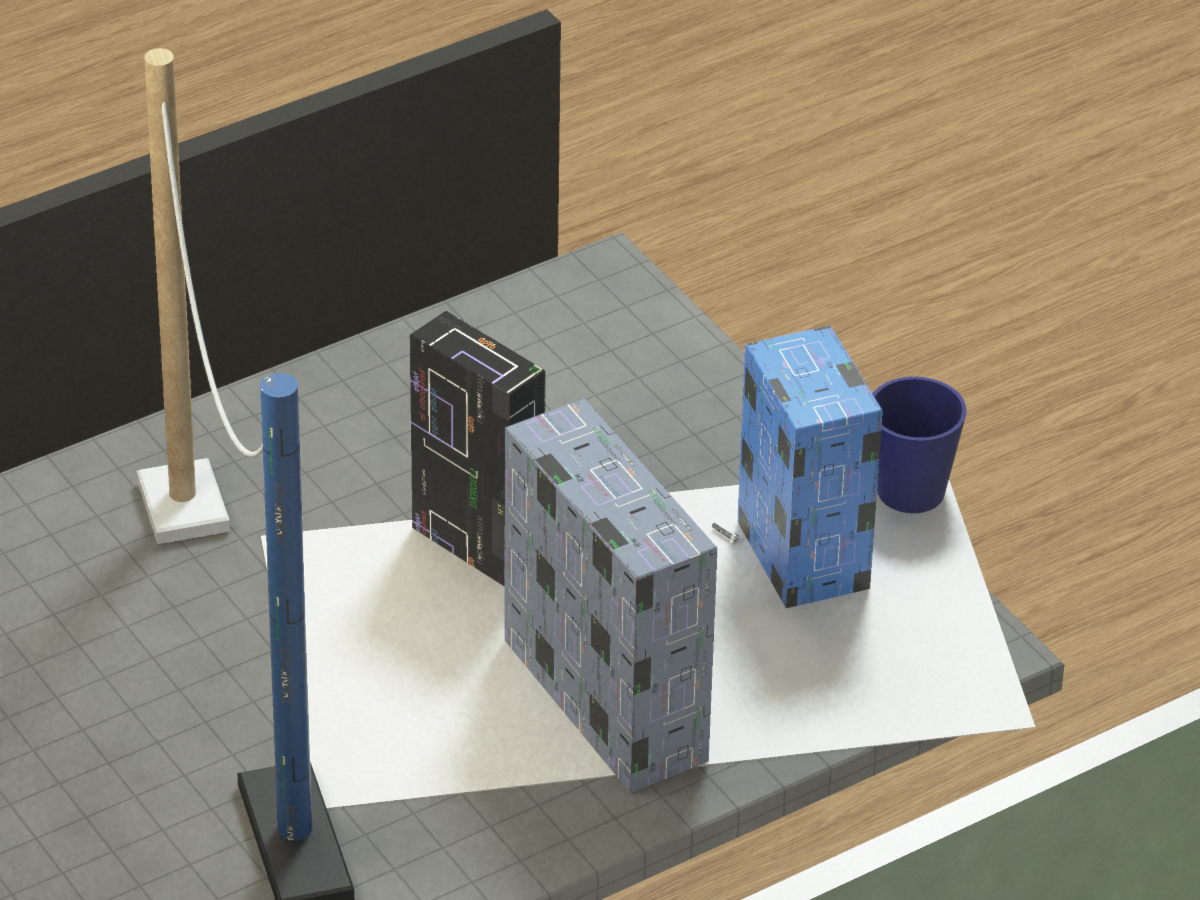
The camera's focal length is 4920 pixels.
What depth would a depth sensor at the camera report for the box at (609, 594) in m?

3.25m

What depth would a depth sensor at the camera report for point (857, 469) in m?

3.40m

What depth would a depth sensor at the camera report for point (312, 383) in m?

3.65m

What depth would a depth sensor at the camera report for the cup at (917, 441) in m?

3.49m

What depth would a depth sensor at the camera report for point (627, 711) in m?

3.28m

What depth would a depth sensor at the camera report for point (888, 376) in m?

4.95m

